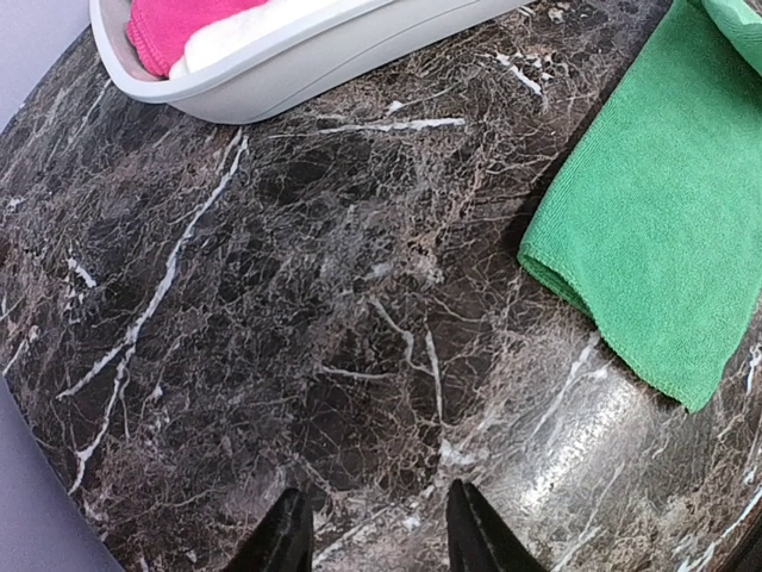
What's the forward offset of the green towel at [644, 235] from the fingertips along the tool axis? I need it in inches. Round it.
~5 in
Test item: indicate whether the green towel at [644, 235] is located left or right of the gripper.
right
